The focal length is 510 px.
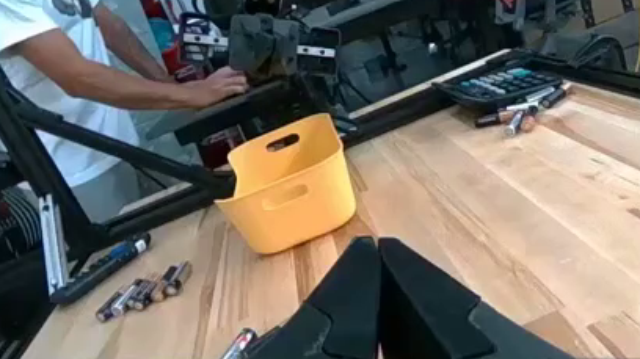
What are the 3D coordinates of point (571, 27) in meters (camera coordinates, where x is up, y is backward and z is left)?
(1.003, -3.281, -1.659)

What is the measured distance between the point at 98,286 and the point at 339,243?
339 mm

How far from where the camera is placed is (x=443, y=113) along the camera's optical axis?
2.415 feet

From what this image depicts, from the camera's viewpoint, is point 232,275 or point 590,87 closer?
point 232,275

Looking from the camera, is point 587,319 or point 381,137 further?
point 381,137

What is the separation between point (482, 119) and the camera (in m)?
0.633

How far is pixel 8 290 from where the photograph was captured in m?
0.780

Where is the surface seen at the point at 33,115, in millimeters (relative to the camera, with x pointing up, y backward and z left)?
(88, -700, 388)

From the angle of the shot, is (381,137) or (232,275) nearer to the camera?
(232,275)

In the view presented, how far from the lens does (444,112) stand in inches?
29.14

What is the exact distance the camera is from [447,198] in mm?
507

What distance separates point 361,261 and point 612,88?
2.001 ft

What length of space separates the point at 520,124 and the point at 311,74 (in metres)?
0.249

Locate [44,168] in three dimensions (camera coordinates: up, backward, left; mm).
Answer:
(16, -726, 387)

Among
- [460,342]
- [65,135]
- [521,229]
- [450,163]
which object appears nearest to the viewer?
[460,342]

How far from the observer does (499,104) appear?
2.076 ft

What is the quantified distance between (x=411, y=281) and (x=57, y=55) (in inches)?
37.63

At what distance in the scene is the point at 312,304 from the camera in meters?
0.074

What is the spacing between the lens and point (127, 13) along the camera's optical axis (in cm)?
215.1

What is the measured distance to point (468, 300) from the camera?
2.97 inches

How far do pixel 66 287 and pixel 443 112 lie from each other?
55.7 centimetres

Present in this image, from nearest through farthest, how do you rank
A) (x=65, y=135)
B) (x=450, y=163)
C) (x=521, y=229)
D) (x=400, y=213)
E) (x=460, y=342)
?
(x=460, y=342) < (x=521, y=229) < (x=400, y=213) < (x=450, y=163) < (x=65, y=135)

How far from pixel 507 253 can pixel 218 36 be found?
15.29 inches
